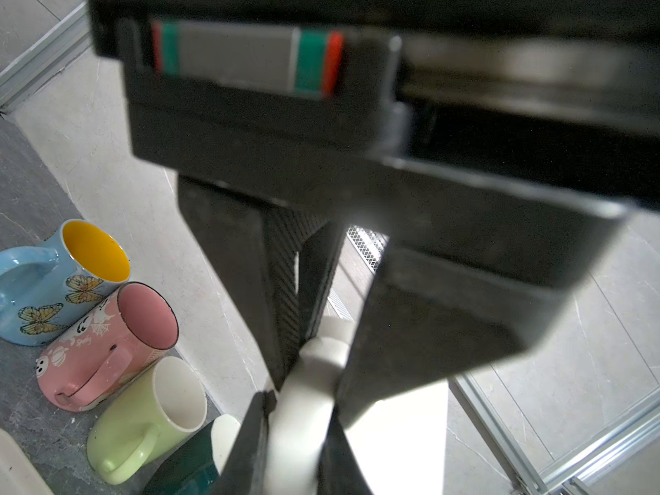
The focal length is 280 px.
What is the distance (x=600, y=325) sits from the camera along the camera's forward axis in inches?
24.49

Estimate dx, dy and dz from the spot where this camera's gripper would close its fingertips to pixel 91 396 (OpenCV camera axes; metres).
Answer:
(-0.229, 0.089, 0.156)

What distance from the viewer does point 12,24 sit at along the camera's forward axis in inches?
15.59

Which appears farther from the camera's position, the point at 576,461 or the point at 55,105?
the point at 576,461

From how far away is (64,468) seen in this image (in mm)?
236

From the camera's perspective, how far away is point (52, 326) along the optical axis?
25.6cm

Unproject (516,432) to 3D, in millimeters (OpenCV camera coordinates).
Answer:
(366, 345, 604)

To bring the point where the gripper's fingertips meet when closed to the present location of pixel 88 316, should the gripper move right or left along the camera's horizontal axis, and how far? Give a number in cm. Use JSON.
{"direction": "left", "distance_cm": 24.4}

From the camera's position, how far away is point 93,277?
0.252m

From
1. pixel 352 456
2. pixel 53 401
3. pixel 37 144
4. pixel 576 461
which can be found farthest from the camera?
pixel 576 461

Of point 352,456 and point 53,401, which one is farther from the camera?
point 53,401

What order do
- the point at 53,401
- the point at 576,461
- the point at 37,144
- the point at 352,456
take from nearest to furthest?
the point at 352,456 < the point at 53,401 < the point at 37,144 < the point at 576,461

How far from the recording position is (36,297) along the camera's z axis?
0.236 m

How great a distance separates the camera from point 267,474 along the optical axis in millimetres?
63

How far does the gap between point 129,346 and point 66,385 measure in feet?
0.239

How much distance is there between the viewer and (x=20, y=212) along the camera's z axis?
1.134 feet

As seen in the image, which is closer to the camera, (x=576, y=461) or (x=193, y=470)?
(x=193, y=470)

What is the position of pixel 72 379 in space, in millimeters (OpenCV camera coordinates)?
(-255, 122, 244)

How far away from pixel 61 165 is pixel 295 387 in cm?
67.7

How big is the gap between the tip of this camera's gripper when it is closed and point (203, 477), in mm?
254

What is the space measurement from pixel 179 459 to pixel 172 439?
36mm

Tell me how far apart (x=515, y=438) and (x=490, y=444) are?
0.049m

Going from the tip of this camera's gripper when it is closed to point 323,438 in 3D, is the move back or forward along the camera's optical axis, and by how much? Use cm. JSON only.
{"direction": "back", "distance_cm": 2.4}

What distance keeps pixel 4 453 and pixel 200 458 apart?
0.526 feet

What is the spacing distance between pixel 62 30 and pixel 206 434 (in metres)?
0.675

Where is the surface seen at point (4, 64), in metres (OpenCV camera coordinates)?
(-0.571, -0.301, 0.418)

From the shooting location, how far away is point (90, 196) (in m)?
0.488
